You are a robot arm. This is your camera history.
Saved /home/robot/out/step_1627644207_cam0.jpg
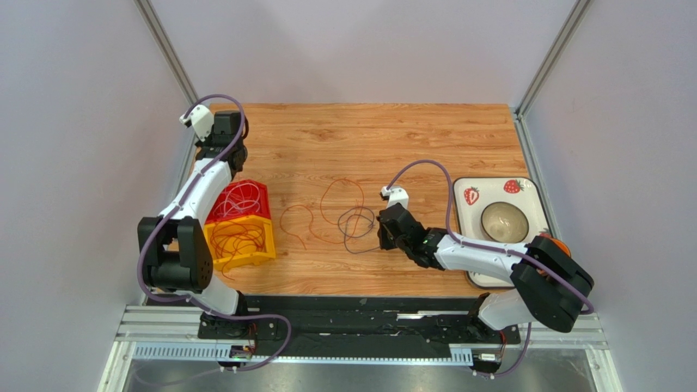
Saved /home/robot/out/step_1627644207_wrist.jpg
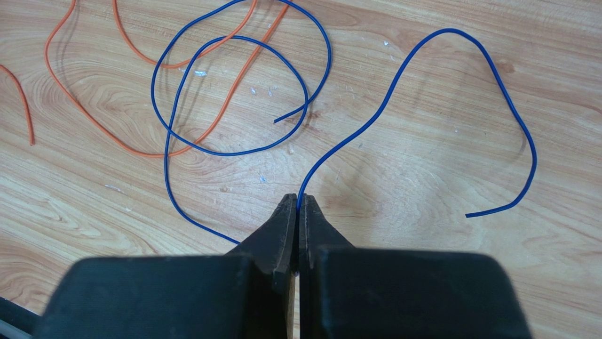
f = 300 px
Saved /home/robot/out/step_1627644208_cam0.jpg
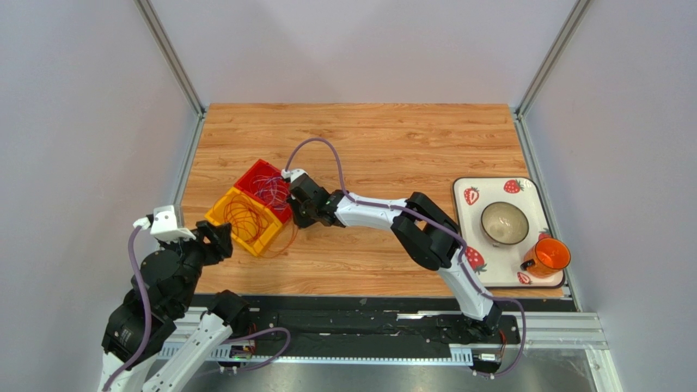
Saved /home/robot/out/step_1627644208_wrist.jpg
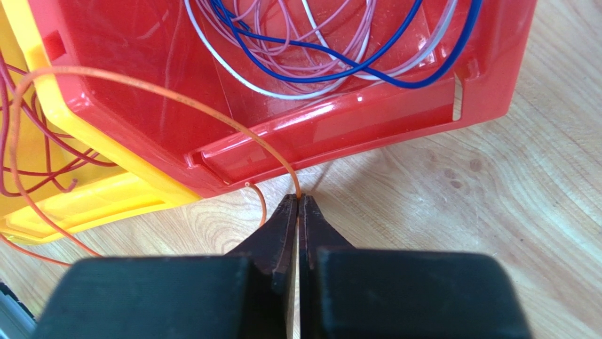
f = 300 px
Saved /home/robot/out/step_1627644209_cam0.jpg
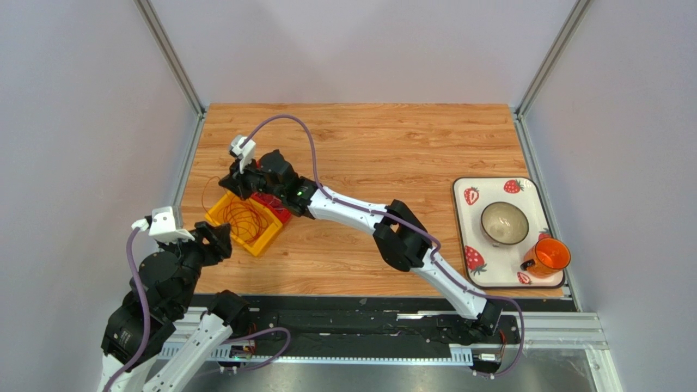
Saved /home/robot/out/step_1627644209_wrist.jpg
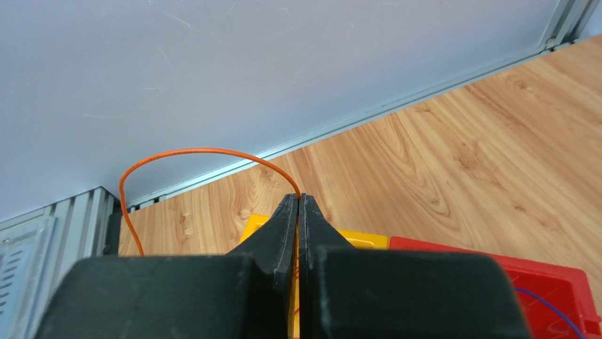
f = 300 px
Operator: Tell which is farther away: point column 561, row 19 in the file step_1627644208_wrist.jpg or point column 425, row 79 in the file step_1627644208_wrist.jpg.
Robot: point column 561, row 19 in the file step_1627644208_wrist.jpg
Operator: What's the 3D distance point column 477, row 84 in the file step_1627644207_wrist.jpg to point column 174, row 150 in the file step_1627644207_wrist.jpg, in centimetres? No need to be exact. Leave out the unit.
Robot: 19
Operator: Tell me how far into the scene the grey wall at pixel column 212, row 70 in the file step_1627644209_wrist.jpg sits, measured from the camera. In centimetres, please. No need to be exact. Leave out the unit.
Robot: 36
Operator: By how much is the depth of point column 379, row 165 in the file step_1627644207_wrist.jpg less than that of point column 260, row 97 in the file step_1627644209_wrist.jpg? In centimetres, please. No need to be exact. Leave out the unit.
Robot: 23
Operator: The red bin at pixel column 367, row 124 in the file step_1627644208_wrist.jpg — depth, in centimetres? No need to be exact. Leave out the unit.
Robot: 10
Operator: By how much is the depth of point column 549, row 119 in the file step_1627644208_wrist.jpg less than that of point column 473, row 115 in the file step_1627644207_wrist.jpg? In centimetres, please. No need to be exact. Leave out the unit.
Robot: 4
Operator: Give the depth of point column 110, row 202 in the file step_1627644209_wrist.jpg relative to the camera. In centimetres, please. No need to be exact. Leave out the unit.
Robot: 46
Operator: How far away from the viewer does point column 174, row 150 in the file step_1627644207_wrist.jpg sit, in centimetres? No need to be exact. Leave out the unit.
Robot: 20
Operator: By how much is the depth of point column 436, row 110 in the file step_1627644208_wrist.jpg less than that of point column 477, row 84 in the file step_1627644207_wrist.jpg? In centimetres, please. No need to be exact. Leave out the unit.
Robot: 7
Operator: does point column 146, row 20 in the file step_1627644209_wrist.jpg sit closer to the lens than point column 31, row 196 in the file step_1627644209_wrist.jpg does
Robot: yes
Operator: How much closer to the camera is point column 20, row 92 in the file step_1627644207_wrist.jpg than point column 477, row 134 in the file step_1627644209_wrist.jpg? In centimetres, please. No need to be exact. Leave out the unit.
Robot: 13
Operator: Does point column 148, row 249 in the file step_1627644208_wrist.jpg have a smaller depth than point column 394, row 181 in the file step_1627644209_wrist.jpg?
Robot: yes
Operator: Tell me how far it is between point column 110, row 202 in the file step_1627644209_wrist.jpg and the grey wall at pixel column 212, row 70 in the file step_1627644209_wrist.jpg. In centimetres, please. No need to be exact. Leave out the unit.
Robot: 27
